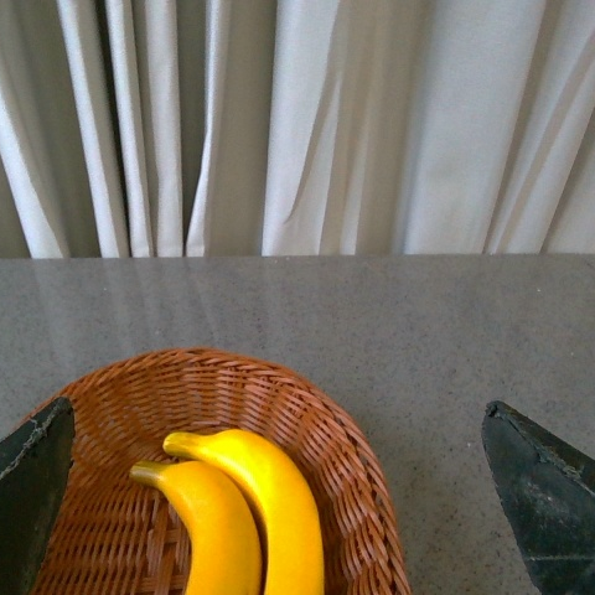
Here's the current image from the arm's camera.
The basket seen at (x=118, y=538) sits twenty-seven centimetres from the gripper's fingertips.
